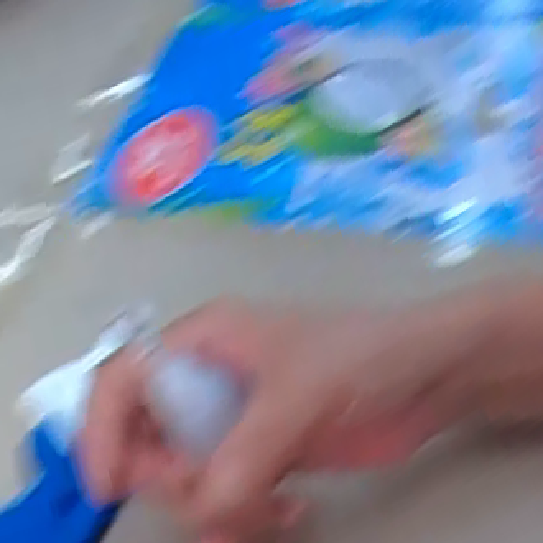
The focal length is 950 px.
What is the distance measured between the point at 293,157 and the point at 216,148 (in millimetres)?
49

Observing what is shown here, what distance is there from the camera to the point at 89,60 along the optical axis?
0.999 meters

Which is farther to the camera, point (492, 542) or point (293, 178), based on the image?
point (293, 178)

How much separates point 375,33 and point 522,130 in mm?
159

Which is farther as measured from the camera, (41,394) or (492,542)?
(41,394)

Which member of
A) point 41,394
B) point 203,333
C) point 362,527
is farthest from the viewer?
point 41,394

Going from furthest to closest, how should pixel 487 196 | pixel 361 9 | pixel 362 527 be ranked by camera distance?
pixel 361 9, pixel 487 196, pixel 362 527

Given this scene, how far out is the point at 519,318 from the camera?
1.185 ft

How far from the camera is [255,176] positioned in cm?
56.4

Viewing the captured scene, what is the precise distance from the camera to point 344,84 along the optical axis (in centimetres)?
63.9

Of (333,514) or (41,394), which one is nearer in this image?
(333,514)

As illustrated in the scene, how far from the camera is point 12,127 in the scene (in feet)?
3.225

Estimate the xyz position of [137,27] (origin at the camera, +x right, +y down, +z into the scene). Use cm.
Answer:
(-14.6, -26.5, 102.2)

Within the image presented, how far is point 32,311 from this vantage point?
0.484 metres

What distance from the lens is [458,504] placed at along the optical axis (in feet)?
1.265

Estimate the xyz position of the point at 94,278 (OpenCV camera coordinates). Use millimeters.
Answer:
(-93, 4, 494)

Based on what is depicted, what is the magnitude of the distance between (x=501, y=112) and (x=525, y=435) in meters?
0.261

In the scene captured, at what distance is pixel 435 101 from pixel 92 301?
0.267m

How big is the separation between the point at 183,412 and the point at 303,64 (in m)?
0.406

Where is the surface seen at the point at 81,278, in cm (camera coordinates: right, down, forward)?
(-10.0, 0.4, 49.3)

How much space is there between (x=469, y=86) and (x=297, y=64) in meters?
0.121

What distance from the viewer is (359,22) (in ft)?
2.345

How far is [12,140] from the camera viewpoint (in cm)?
99.0
